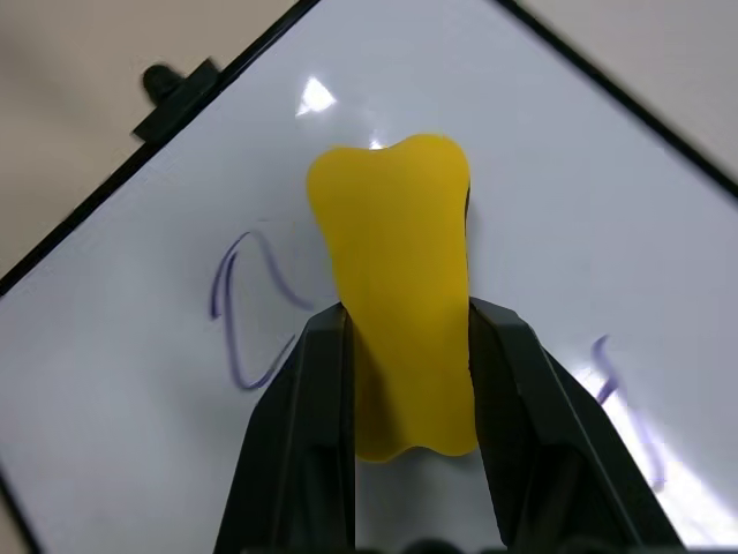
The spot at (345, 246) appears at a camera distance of 9.5 cm.
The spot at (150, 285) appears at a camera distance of 13.2 cm.
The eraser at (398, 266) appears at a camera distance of 9.1 cm.
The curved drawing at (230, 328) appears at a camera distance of 12.6 cm.
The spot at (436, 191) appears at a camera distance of 9.4 cm.
